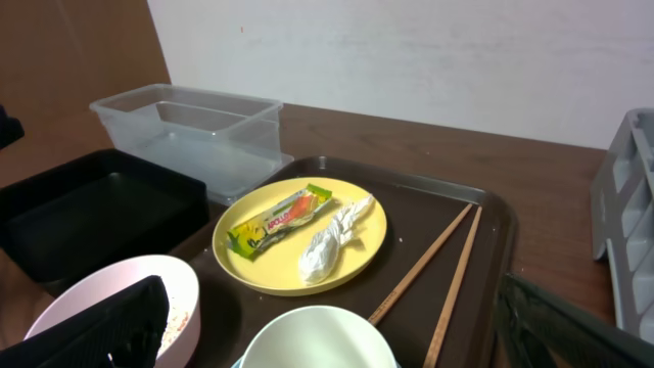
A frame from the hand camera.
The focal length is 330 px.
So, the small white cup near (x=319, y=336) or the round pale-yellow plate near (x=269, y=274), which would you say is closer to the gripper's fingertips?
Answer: the small white cup
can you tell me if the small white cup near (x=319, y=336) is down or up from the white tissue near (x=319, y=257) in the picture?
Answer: down
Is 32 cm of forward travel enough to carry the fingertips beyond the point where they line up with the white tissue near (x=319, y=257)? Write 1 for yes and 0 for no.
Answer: 1
